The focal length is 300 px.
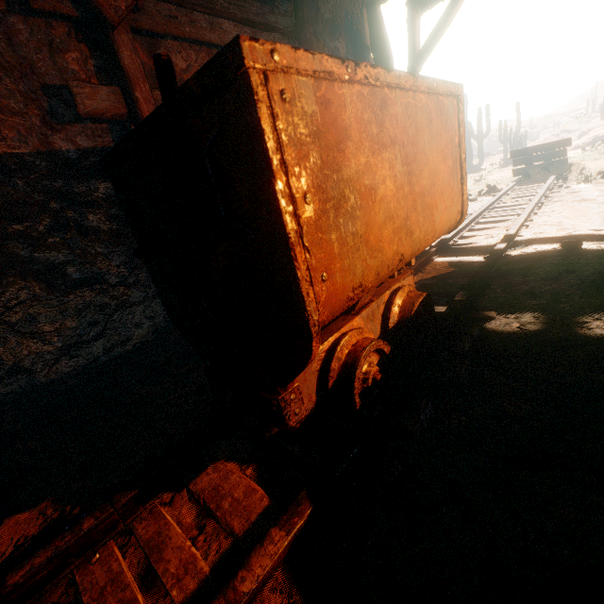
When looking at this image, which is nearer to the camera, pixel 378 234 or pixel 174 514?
pixel 378 234

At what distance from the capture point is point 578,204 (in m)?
4.46

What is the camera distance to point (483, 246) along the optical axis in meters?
3.62

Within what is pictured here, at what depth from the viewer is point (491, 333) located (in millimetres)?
2059

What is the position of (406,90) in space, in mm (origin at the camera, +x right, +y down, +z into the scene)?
(398, -809, 1153)

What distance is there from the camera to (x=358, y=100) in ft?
3.05

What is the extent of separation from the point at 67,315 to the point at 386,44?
6863mm

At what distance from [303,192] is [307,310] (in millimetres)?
310

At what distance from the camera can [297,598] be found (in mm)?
891

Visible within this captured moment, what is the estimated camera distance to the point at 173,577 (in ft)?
3.43

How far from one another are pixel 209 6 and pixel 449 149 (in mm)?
3239

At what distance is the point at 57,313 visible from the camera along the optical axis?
302cm

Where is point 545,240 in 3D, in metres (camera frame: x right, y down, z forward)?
(2.55, -0.65, 3.17)

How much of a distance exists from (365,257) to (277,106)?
1.71ft

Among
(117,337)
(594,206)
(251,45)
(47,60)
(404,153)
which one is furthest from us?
(594,206)

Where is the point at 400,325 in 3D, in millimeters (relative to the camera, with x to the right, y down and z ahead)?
(531, 124, 1625)

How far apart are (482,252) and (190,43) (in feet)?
13.0

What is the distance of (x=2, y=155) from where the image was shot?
7.97 feet

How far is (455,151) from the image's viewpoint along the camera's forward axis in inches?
63.1

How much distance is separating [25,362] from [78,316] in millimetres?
618

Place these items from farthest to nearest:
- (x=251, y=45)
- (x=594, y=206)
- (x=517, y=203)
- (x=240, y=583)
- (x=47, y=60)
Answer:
(x=517, y=203), (x=594, y=206), (x=47, y=60), (x=240, y=583), (x=251, y=45)

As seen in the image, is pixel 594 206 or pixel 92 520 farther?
pixel 594 206
